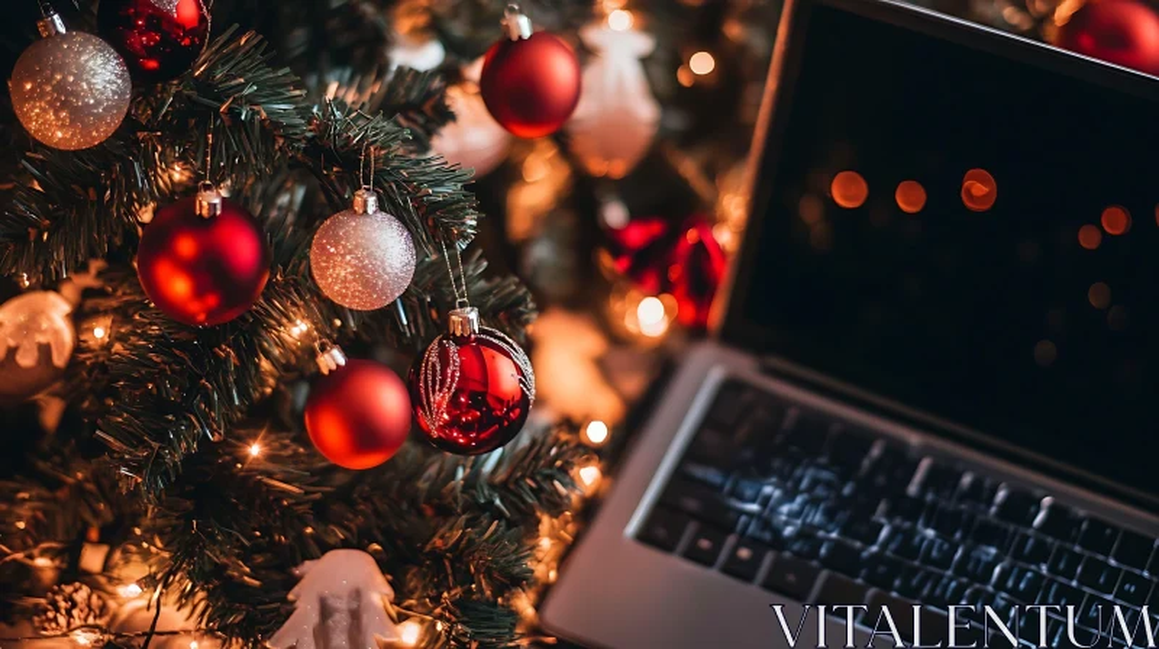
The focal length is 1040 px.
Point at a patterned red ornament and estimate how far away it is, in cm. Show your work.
Pixel: (471, 387)
Opposite edges: (468, 454), (474, 309)
Span in the image = √((474 − 468)² + (454 − 309)²) = 145 px
True span ≈ 6.9 cm
Distance = focal length × true span / span in the image = 1040 × 6.9 / 145 = 49.5 cm
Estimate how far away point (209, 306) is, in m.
0.47
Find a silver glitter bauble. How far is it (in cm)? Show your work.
Pixel: (70, 90)
Opposite edges: (9, 81), (128, 102)
Span in the image = √((128 − 9)² + (102 − 81)²) = 121 px
True span ≈ 5.3 cm
Distance = focal length × true span / span in the image = 1040 × 5.3 / 121 = 45.6 cm
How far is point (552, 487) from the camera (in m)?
0.58
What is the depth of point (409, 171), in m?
0.50
